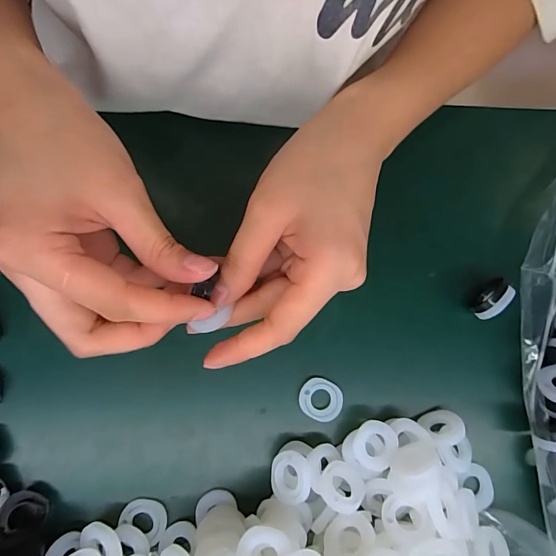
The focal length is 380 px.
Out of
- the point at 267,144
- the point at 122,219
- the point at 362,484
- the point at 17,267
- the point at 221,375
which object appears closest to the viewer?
the point at 17,267

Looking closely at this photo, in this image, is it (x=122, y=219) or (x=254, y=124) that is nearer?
(x=122, y=219)

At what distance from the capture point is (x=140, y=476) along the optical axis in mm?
230

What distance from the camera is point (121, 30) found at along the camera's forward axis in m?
0.169

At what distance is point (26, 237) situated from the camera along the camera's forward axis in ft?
0.445

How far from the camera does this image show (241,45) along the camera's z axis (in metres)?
0.176

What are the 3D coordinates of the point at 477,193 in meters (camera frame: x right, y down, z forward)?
(0.153, -0.065, 0.291)

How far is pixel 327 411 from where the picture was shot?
239 millimetres

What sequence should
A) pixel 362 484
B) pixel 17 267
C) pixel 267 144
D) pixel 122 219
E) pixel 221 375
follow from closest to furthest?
pixel 17 267
pixel 122 219
pixel 362 484
pixel 221 375
pixel 267 144

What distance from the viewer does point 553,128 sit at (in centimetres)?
28.2

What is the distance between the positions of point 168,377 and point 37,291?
0.360 feet

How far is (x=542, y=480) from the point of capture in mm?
230

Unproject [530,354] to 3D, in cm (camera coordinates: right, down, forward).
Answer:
(15.8, 4.8, 23.7)

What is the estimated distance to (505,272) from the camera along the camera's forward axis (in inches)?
9.93

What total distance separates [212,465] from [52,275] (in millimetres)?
155

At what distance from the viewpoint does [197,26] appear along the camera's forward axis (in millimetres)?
167

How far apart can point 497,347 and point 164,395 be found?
0.715 ft

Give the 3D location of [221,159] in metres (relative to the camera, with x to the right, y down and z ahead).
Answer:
(-0.041, -0.085, 0.271)

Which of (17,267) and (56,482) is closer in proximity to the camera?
(17,267)

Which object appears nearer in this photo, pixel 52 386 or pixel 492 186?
pixel 52 386

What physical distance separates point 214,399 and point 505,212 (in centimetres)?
24.3

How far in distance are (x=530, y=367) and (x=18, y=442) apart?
0.318m

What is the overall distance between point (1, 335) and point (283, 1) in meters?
0.242
